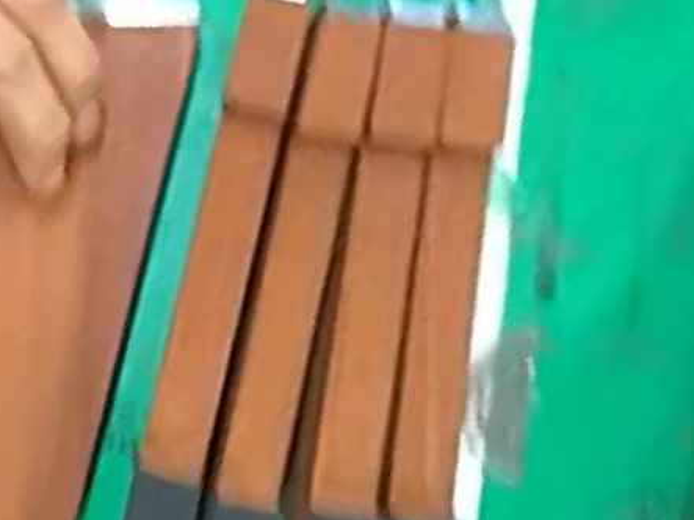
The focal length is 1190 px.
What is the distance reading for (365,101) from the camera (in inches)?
10.59

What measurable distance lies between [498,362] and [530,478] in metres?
0.031

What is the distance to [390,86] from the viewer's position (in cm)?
26.9

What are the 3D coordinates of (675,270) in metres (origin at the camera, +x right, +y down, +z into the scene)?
(0.091, 0.002, 0.348)

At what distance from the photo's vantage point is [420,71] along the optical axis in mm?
270

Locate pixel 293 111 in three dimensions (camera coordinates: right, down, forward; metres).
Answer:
(-0.012, -0.034, 0.268)

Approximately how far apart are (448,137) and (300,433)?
76 mm

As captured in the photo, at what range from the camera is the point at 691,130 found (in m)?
0.360

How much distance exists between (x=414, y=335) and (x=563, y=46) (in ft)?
0.415

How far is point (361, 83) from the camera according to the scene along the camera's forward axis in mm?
268

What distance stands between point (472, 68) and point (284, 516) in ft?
0.358

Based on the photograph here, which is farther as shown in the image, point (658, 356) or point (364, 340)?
point (658, 356)

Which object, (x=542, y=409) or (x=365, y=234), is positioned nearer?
(x=365, y=234)

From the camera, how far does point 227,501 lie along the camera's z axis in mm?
267

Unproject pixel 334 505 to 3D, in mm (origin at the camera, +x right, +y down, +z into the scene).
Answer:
(-3, 55, 275)

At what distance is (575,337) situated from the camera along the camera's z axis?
342 mm

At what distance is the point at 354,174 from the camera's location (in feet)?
0.896

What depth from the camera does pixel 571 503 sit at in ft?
1.085

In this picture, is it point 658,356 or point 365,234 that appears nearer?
point 365,234

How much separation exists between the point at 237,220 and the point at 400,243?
0.038 m

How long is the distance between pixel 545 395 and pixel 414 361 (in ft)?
0.227
